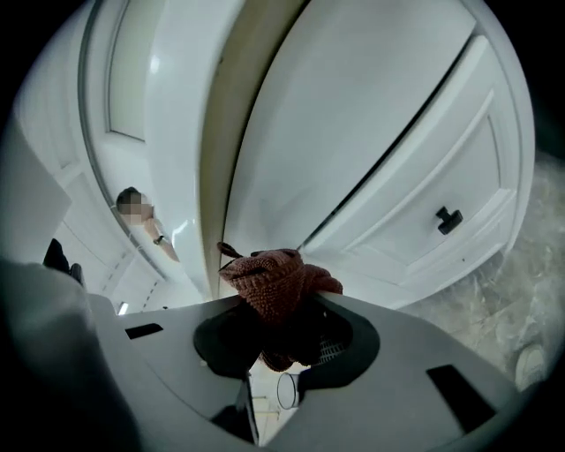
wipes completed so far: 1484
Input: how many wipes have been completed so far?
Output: 1484 wipes
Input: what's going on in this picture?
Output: a wide-angle view from a gripper shows it holding a reddish-brown cloth in front of white cabinetry, with a person off to the left.
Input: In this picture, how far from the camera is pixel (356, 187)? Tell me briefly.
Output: Roughly 3.7 in from the viewpoint.
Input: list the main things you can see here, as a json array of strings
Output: ["reddish-brown cloth", "gripper", "white cabinet", "dark knob", "person", "floor"]
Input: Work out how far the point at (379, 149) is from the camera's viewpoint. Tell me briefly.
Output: Somewhere near 2.8 in.
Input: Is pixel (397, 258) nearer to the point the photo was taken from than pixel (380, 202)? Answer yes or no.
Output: No
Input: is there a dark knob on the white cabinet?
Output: yes, there's a dark knob on the cabinet front.
